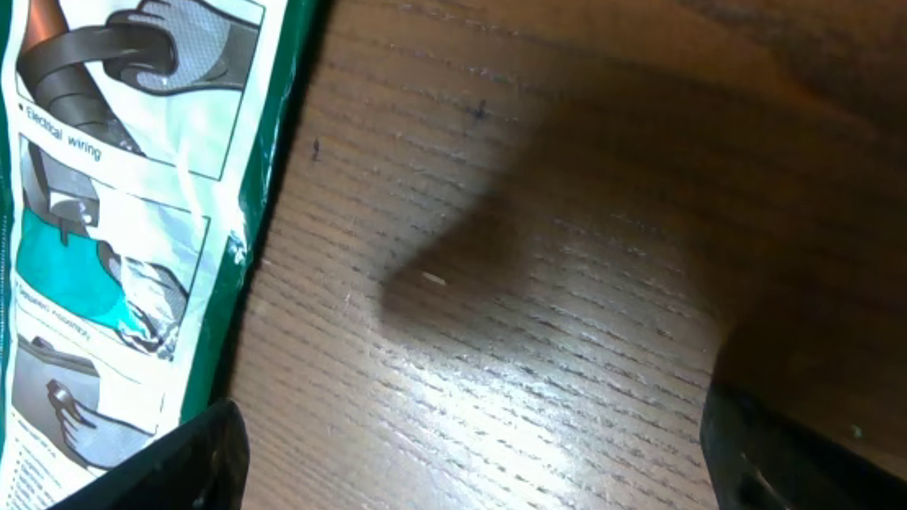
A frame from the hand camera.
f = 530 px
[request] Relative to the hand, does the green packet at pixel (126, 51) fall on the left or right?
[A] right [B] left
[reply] [B] left
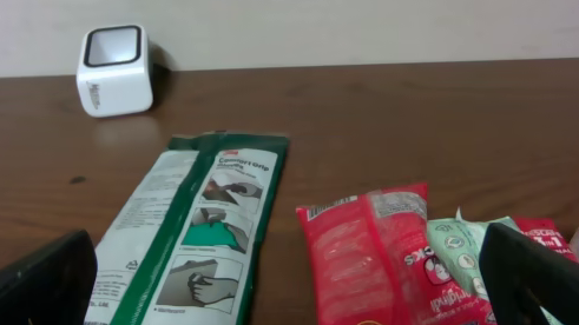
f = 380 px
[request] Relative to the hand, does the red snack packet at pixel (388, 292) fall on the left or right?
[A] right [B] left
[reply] [A] right
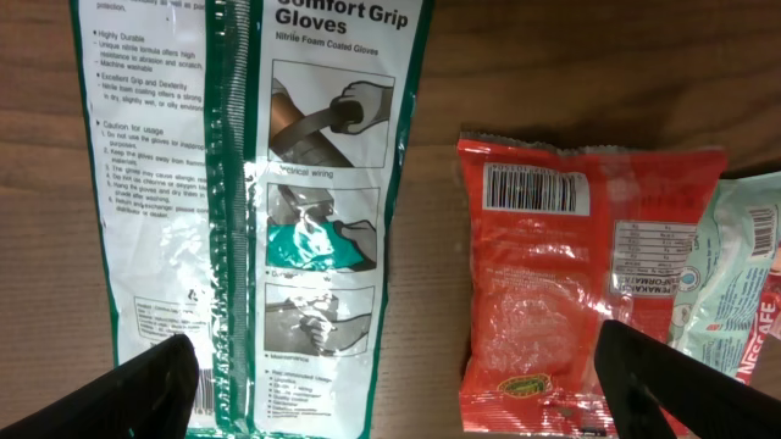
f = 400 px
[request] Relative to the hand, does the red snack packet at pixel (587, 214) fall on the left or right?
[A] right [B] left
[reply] [A] right
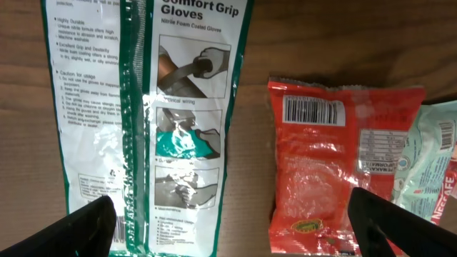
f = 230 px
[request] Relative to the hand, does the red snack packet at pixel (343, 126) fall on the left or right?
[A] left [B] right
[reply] [B] right
